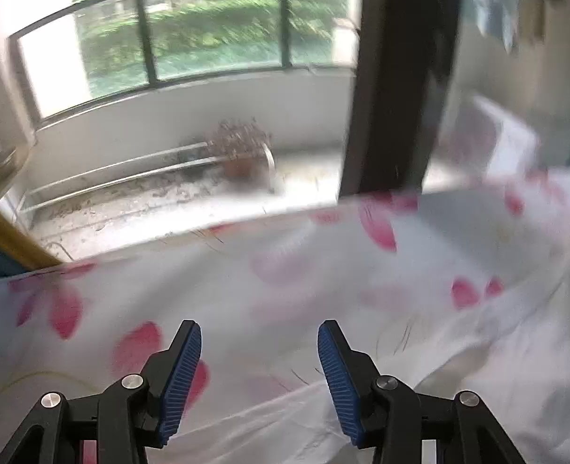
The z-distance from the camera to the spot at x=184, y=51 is 125.2 cm.
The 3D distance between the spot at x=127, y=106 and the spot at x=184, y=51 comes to 41.5 cm.
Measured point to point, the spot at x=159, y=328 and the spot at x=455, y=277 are 20.9 cm apart.
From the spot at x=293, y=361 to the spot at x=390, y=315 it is 6.8 cm.
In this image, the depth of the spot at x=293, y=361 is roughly 14.7 cm.
